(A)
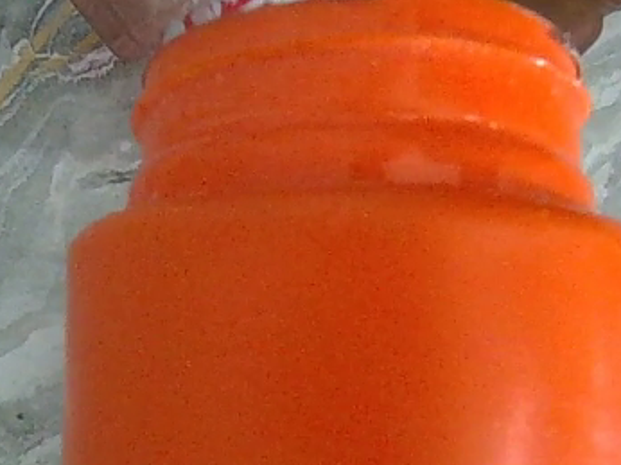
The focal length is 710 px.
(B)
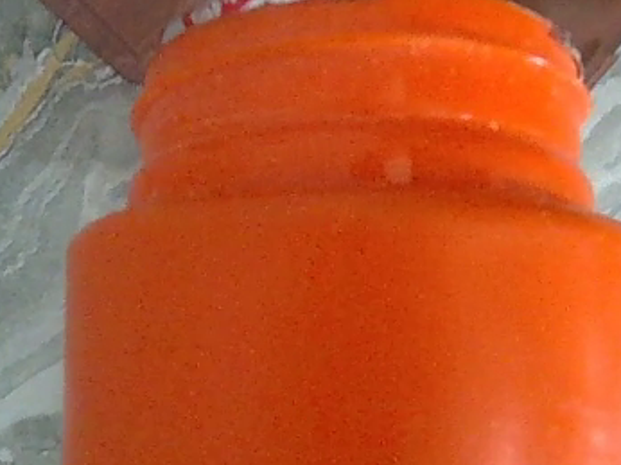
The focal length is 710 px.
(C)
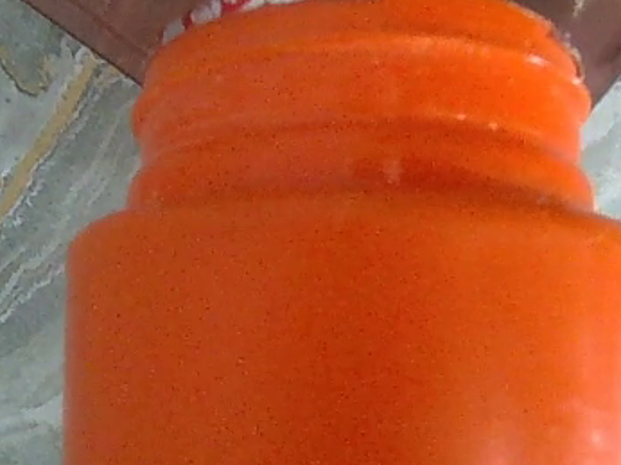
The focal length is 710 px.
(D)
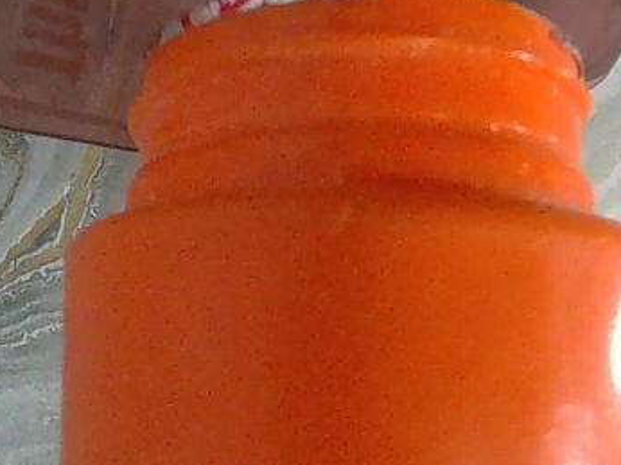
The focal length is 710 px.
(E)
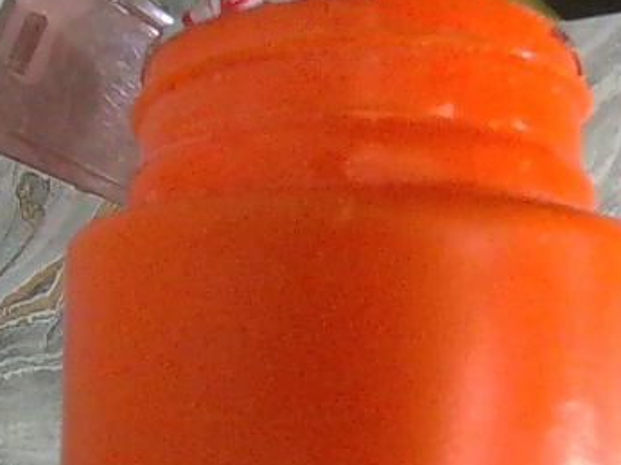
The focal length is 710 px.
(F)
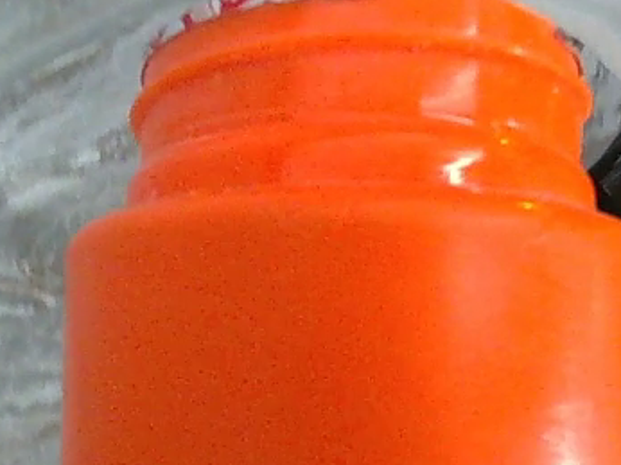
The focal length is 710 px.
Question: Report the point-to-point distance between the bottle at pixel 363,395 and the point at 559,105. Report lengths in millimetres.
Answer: 34

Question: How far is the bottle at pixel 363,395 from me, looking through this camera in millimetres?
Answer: 42

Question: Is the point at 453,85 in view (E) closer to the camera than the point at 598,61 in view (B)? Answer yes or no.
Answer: yes

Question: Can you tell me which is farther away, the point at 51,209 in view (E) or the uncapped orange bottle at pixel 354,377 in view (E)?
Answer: point at 51,209 in view (E)

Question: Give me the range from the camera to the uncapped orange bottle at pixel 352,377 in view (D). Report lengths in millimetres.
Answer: 45

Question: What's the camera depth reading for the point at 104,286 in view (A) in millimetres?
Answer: 59

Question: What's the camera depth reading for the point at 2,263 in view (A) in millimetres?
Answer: 110

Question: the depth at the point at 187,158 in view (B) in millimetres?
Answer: 63

